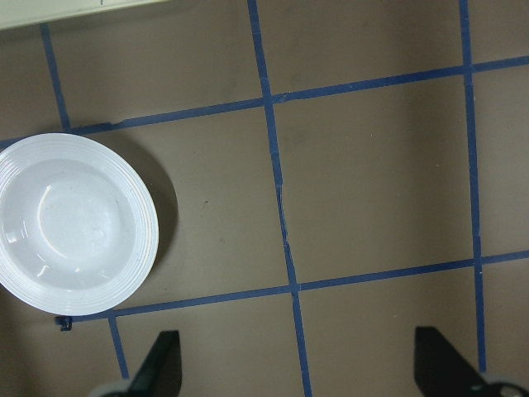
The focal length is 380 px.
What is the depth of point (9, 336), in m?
0.513
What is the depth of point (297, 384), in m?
0.527
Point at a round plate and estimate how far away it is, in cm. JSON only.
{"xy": [79, 221], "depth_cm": 47.6}
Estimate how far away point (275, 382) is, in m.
0.527
